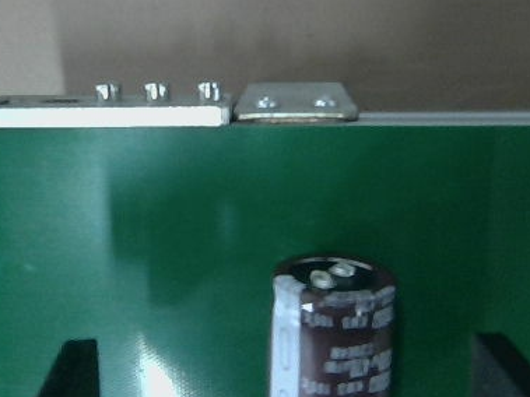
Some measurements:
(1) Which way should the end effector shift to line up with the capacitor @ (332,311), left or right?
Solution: right
